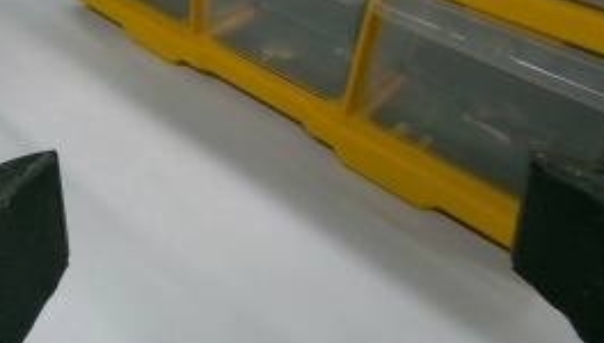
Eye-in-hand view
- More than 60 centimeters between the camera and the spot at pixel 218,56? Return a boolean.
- false
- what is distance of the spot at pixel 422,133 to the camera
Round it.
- approximately 26 centimeters
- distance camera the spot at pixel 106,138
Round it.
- approximately 27 centimeters
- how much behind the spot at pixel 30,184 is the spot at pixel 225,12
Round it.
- approximately 23 centimeters
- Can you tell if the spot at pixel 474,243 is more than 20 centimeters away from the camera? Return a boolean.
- true
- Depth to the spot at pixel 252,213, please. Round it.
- approximately 25 centimeters
